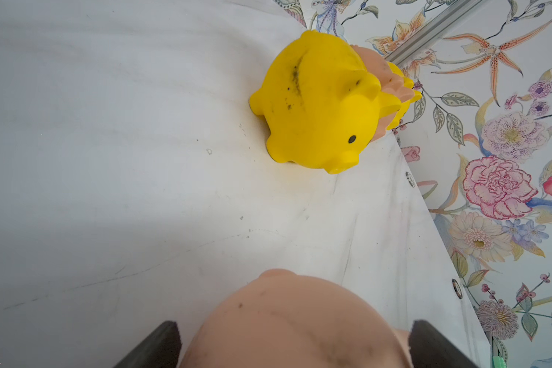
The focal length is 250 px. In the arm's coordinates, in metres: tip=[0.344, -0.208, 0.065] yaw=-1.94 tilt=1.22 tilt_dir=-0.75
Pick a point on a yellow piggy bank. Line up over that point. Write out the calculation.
Yellow piggy bank: at (322, 103)
Going straight down, the gripper lands at: (210, 348)
Offset right in the picture ≈ 0.023 m
Offset up in the picture ≈ 0.148 m
Picture right, in the arm's axes = (cos(yaw), sin(yaw)) = (cos(-1.94), sin(-1.94)) = (-0.361, -0.933)
Picture up, in the arm's axes = (-sin(yaw), cos(yaw)) = (0.933, -0.361)
Move = offset right * picture right + offset up * picture up = 0.023 * (-0.361, -0.933) + 0.148 * (0.933, -0.361) = (0.130, -0.075) m
Goal = tip + move = (0.344, -0.208) + (0.130, -0.075) = (0.474, -0.283) m
Length of the move = sqrt(0.130^2 + (-0.075)^2) = 0.150 m
Already lined up (within 0.02 m)? 0.150 >= 0.02, so no
